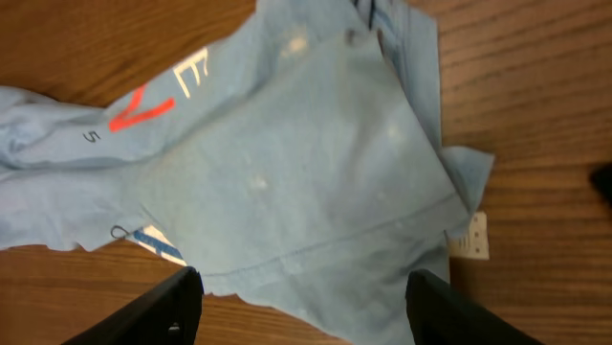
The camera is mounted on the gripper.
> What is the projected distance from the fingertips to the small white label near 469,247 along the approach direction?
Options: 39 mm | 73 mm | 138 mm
73 mm
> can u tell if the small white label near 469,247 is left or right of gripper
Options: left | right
right
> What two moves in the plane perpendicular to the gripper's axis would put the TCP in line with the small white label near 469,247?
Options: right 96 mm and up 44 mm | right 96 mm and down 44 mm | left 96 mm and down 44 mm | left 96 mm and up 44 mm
right 96 mm and down 44 mm
